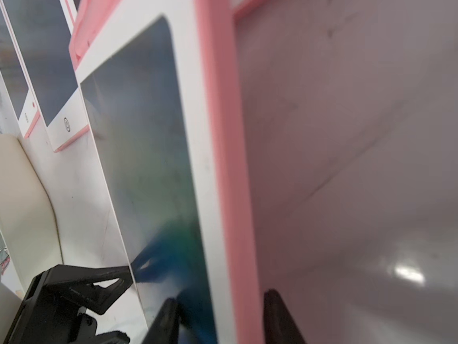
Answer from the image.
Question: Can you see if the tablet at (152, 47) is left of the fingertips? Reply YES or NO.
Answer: YES.

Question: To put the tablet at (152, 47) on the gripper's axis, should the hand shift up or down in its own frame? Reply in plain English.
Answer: To aim directly at the tablet at (152, 47), the end effector must shift, in its own frame, up.

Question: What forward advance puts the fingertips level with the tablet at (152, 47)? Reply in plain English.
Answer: In the pointing direction, the distance still to close between the jaws and the tablet at (152, 47) is 13 mm.

